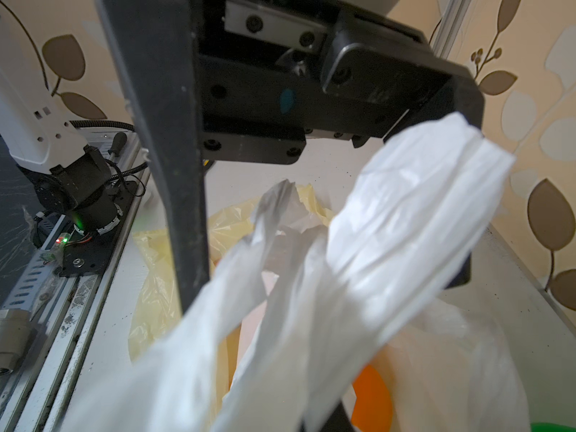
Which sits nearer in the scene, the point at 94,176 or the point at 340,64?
the point at 340,64

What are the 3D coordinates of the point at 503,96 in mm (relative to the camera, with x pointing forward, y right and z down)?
(454, 432, -223)

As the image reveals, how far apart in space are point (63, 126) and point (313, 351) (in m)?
0.46

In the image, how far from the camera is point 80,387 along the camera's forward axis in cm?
32.5

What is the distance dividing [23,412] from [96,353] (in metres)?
0.08

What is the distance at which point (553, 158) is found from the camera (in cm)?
38.1

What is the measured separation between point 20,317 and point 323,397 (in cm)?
44.5

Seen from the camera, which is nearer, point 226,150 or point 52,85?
point 226,150

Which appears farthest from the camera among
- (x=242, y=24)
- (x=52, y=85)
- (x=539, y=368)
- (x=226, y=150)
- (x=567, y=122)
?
(x=52, y=85)

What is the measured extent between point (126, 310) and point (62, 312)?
0.09 metres

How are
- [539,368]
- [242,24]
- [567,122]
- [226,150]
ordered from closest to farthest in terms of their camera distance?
[242,24], [226,150], [539,368], [567,122]

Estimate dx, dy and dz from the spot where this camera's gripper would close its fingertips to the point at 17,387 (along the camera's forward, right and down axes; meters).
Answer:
(0.228, -0.339, 0.148)

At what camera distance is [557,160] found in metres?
0.38

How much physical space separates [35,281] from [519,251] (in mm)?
848

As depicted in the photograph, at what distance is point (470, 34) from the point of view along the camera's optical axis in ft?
1.69

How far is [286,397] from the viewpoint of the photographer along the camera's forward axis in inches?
2.31

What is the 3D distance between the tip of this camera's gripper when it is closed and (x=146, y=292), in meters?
0.37

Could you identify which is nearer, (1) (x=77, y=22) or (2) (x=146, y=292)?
(2) (x=146, y=292)

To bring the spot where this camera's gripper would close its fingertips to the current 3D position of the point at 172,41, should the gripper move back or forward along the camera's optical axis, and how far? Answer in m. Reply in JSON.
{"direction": "back", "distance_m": 0.041}

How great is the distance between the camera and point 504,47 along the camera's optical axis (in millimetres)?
443

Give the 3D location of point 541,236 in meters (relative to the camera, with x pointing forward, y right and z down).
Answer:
(0.407, 0.456, 0.035)

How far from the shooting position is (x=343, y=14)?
0.09 metres

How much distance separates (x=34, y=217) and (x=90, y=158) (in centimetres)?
16.7

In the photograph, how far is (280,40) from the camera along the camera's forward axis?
0.284 feet

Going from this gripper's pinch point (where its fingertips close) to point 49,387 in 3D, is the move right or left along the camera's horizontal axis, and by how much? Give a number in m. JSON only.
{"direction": "left", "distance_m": 0.304}

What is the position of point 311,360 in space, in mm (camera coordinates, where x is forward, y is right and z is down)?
(66, 7, 36)

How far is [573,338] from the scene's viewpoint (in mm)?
348
